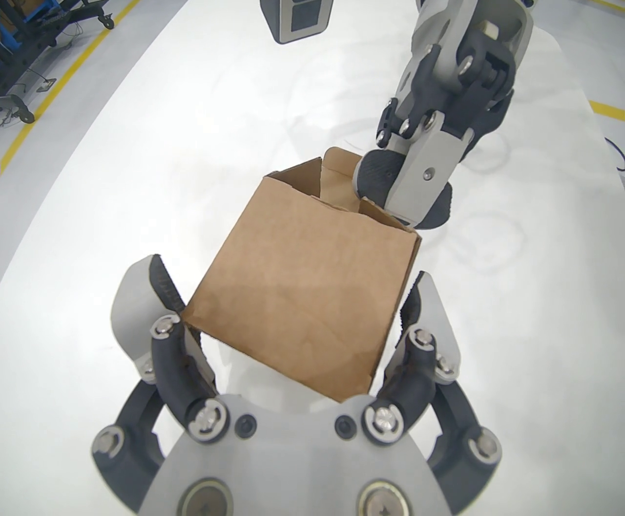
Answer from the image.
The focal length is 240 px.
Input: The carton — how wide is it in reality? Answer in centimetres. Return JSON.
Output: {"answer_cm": 8.1}
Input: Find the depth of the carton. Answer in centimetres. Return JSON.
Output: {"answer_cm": 9.8}
